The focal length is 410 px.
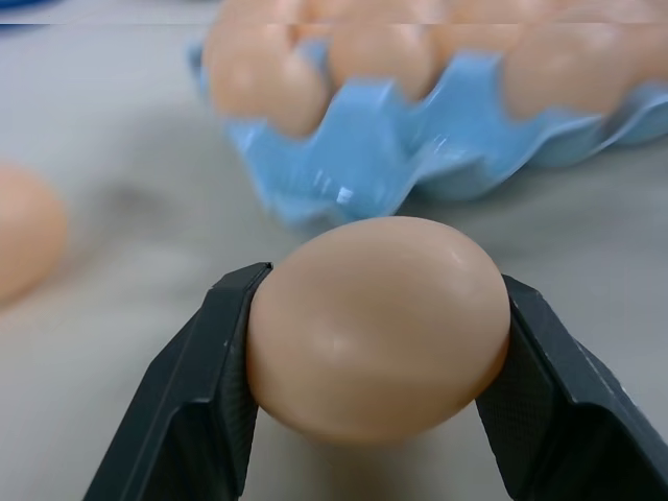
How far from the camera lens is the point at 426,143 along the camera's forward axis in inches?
6.05

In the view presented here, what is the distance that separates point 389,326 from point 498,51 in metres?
0.143

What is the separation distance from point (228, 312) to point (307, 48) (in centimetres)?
12.2

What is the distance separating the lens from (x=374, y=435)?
0.212ft

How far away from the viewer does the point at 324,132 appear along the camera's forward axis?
14.3 centimetres

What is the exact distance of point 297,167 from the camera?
141 millimetres

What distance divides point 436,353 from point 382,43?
128 millimetres

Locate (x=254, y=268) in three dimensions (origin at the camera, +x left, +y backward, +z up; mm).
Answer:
(17, -89, -4)

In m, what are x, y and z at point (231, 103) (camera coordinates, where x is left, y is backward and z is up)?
(0.035, -0.143, 0.052)

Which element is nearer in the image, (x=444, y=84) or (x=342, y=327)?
(x=342, y=327)

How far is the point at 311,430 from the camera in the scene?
66 mm

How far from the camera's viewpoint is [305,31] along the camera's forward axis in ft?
0.566

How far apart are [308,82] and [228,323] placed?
10.5 cm

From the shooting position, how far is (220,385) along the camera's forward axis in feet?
0.194

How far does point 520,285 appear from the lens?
0.263 ft

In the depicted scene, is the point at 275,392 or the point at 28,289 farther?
the point at 28,289

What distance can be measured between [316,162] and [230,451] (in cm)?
10.3

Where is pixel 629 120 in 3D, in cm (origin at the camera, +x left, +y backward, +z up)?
(-9.9, -13.6, 4.4)

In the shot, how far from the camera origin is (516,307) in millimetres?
73

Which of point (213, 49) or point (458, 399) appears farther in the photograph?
point (213, 49)

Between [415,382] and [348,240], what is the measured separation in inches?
1.08
